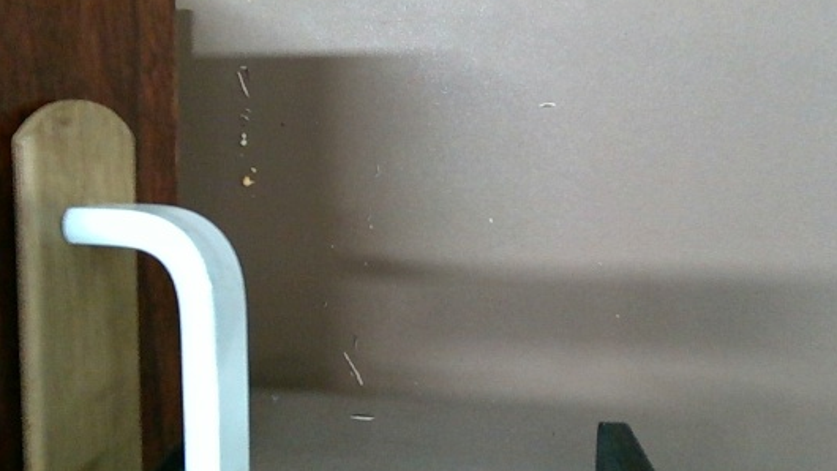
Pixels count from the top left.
1. Please tell me if, in the camera image, the end effector must shift up or down to be aimed at the white U-shaped bar handle.
up
2. How far to the left or right of where the gripper is pointing is the white U-shaped bar handle (cm)? Round it.
left 4 cm
